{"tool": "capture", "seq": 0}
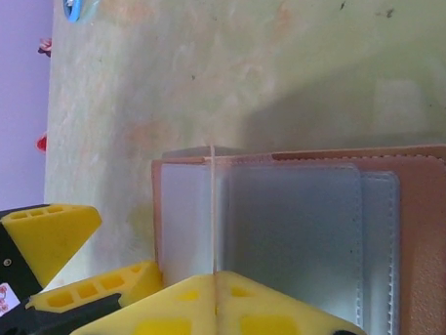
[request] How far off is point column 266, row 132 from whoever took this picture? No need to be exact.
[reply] Approx. 0.14 m.
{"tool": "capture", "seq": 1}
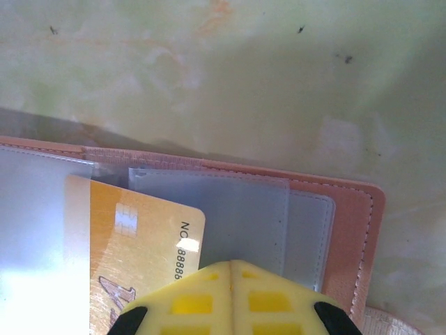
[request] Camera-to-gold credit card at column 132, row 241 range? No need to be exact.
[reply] Approx. 0.10 m.
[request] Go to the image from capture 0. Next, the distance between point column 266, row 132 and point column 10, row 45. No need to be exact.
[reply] Approx. 0.66 m.
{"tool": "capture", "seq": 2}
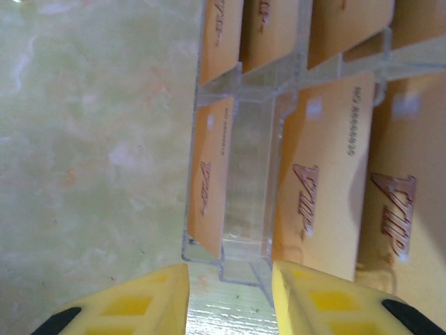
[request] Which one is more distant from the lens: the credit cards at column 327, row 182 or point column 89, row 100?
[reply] Point column 89, row 100.
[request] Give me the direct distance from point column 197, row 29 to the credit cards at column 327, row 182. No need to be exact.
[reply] Approx. 0.14 m.
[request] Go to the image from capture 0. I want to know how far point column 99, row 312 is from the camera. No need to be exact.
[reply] Approx. 0.16 m.
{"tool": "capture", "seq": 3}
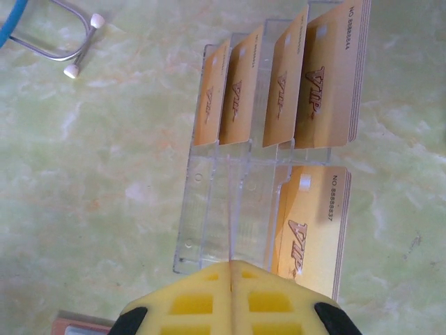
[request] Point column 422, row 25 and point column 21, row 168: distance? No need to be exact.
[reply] Approx. 0.42 m.
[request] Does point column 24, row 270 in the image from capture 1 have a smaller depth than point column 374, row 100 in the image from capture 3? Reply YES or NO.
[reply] YES.
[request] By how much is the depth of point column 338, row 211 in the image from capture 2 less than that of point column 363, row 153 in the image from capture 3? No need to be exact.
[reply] 0.15 m.
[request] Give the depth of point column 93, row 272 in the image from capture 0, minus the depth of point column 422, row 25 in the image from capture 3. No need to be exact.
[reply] 0.07 m.
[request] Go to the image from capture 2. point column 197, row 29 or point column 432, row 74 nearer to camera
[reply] Point column 432, row 74.
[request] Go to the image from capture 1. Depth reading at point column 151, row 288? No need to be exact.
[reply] Approx. 0.10 m.
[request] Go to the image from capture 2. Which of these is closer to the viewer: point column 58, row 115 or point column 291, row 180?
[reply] Point column 291, row 180.
